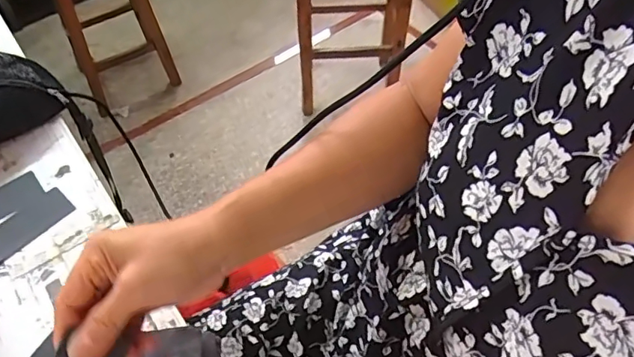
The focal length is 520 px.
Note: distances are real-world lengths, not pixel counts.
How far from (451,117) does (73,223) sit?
42.9 cm

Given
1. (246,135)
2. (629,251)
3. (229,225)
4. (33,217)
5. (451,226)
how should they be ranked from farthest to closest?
(246,135)
(33,217)
(229,225)
(451,226)
(629,251)

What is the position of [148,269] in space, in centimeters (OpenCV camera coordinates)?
(-10.5, 5.7, 31.8)

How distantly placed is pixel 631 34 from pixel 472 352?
17.8 centimetres

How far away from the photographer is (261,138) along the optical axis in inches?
65.09

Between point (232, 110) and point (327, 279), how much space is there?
1214mm

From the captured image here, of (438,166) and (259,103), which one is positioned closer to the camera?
(438,166)

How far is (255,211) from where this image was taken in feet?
1.180

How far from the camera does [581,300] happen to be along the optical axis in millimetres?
241

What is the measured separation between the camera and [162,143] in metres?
1.638

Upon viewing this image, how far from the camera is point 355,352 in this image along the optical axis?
50.2cm

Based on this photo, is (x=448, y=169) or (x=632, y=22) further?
(x=448, y=169)

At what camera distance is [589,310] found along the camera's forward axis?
238 mm

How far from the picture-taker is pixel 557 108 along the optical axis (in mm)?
256

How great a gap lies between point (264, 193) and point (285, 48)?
5.375 feet

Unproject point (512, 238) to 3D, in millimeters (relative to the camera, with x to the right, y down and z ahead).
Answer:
(97, 30, 270)

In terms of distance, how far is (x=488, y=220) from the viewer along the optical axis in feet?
0.931

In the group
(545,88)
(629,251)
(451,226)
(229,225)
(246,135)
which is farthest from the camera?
(246,135)

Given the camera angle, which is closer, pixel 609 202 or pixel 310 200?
pixel 609 202

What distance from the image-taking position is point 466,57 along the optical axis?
327 millimetres

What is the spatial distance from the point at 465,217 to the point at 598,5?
11.8cm

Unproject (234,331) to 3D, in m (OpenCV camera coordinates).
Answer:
(-0.092, 0.170, 0.570)

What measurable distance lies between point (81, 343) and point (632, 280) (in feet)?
0.976
